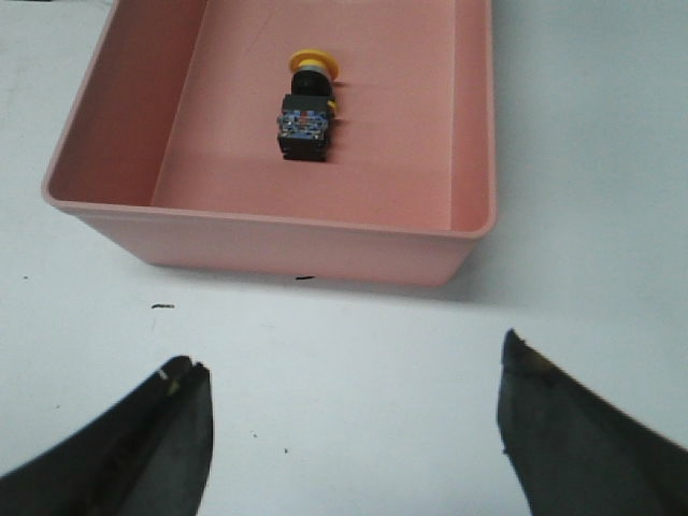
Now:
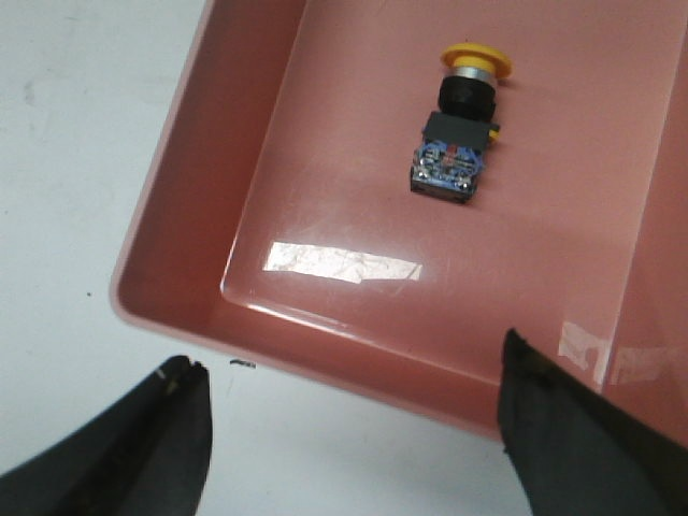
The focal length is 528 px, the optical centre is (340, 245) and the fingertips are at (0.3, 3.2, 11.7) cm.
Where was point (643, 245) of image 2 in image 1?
[456, 168]
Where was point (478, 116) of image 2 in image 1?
[319, 94]
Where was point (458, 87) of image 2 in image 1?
[301, 77]
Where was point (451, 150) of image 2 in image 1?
[303, 115]
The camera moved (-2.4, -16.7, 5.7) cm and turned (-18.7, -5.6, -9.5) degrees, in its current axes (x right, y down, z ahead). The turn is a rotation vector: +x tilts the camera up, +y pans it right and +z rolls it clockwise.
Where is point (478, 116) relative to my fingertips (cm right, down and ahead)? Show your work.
Match in image 1: (319, 94)
Lens distortion: small
Corrected for the turn = (319, 94) rotated by (18.7, 5.6, 9.5) degrees = (417, -117)
Disparity in y = -117 - 116 = -233 px
Pixels from centre = -117 - 245 = -362 px
Depth = (focal length * move down - pixels from centre * move ahead) / disparity = (528 * (-16.7) - (-362) * 5.7) / (-233) = (-8817.6 - (-2063.4)) / (-233) = -6754.2 / (-233) = 29.0 cm
Right of the camera = (x - centre x) * depth / focal length = (478 - 340) * 29.0 / 528 = 7.6 cm
Down from the camera = (y - centre y) * depth / focal length = (116 - 245) * 29.0 / 528 = -7.1 cm
Offset = (right, down, depth) - fingertips = (7.6, -7.1, 29.0) - (0.3, 3.2, 11.7) = (7.3, -10.3, 17.3) cm
If I closed now, would that point be between the fingertips? no
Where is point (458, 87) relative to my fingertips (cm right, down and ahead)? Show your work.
Match in image 1: (301, 77)
Lens distortion: small
Corrected for the turn = (301, 77) rotated by (18.7, 5.6, 9.5) degrees = (400, -143)
Disparity in y = -143 - 87 = -230 px
Pixels from centre = -143 - 245 = -388 px
Depth = (focal length * move down - pixels from centre * move ahead) / disparity = (528 * (-16.7) - (-388) * 5.7) / (-230) = (-8817.6 - (-2211.6)) / (-230) = -6606 / (-230) = 28.7 cm
Right of the camera = (x - centre x) * depth / focal length = (458 - 340) * 28.7 / 528 = 6.4 cm
Down from the camera = (y - centre y) * depth / focal length = (87 - 245) * 28.7 / 528 = -8.6 cm
Offset = (right, down, depth) - fingertips = (6.4, -8.6, 28.7) - (0.3, 3.2, 11.7) = (6.1, -11.8, 17.0) cm
If I closed now, would that point be between the fingertips? no
